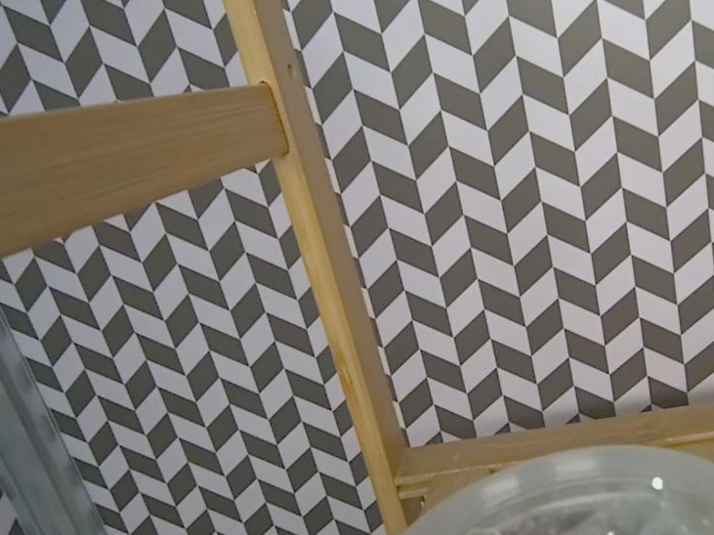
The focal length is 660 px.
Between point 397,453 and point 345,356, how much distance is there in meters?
0.047

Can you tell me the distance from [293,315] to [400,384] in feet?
0.292

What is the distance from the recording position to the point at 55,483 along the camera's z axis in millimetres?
597

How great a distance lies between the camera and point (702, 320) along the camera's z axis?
391 mm

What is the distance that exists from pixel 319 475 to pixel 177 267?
183mm

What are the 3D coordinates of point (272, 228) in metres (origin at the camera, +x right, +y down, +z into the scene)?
(-0.050, -0.022, 0.481)

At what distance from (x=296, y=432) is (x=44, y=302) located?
0.204m

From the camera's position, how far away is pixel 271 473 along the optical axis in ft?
1.831

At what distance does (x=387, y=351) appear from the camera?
18.87 inches

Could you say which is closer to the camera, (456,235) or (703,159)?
(703,159)

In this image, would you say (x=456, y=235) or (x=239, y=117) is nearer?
(x=239, y=117)

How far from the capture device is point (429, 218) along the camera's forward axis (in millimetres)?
437

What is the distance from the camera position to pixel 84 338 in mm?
567

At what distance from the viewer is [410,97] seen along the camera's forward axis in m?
0.416

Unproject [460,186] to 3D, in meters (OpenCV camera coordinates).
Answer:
(0.070, -0.047, 0.422)

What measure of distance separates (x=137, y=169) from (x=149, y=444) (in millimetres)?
467

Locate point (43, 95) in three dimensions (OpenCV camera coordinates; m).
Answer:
(-0.192, -0.103, 0.507)

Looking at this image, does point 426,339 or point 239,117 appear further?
point 426,339

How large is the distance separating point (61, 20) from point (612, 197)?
1.189ft

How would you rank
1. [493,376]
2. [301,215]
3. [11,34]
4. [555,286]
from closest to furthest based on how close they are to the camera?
[301,215] → [555,286] → [493,376] → [11,34]

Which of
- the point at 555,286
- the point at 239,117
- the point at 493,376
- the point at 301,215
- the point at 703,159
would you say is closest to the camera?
the point at 239,117

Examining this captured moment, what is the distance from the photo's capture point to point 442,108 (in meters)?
0.411

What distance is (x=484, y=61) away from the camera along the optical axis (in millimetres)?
393
